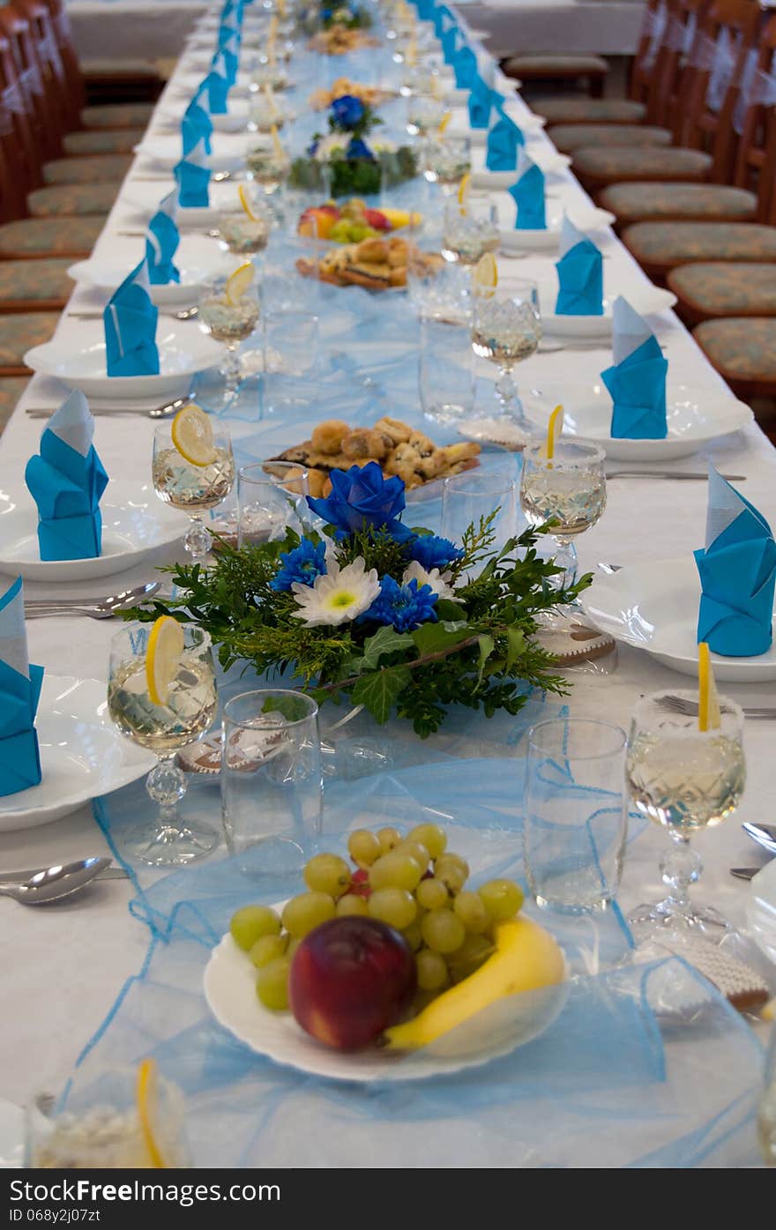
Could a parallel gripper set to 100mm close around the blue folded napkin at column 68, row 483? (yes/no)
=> yes
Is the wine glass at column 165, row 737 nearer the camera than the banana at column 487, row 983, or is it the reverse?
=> the banana
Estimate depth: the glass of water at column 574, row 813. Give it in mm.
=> around 1295mm
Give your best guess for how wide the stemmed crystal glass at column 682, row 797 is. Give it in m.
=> around 0.064m
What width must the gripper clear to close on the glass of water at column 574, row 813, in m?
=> around 0.060m
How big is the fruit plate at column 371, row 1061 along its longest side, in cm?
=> around 18.1cm
